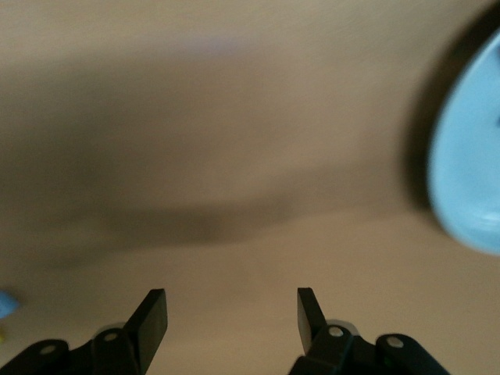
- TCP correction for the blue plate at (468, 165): 0.168 m right, then 0.070 m up
